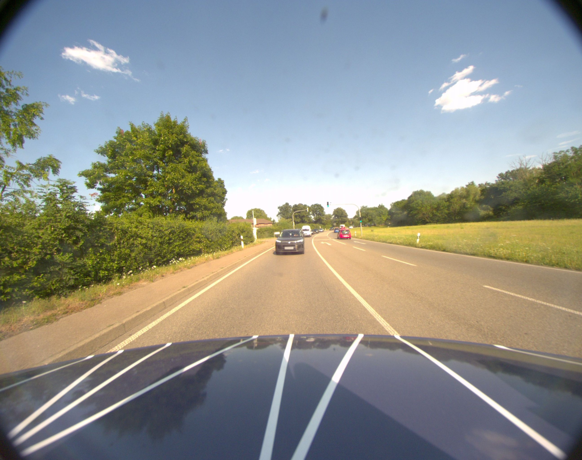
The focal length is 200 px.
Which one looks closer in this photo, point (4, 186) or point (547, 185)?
point (4, 186)

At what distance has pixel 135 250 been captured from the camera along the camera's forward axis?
7.38 m

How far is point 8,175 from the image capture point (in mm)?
6948

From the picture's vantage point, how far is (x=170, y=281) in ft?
21.8

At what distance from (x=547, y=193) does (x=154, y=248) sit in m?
64.0

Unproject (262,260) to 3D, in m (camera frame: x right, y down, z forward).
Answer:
(-1.68, 1.60, 11.58)

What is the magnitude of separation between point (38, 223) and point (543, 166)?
73.8 meters

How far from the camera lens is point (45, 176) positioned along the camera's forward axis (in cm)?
758

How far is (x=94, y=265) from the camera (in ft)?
19.0

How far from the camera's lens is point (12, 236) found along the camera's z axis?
413cm

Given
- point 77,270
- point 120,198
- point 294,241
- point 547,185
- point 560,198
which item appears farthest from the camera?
point 547,185

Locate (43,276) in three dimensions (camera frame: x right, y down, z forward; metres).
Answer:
(-6.53, 1.16, 5.36)

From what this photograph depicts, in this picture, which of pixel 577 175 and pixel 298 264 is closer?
pixel 298 264

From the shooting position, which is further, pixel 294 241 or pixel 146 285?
pixel 294 241

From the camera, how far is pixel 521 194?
50345 mm

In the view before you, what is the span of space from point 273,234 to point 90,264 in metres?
43.4

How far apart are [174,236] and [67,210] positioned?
4627mm

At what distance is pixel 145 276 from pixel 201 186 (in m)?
10.9

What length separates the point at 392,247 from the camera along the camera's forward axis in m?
16.0

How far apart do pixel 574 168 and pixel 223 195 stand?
198 ft

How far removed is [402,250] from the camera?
14.2 metres

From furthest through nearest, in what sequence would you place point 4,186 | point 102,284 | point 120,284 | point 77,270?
point 4,186 → point 120,284 → point 102,284 → point 77,270

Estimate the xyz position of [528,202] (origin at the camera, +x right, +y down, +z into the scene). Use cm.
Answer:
(5037, -627, 4356)
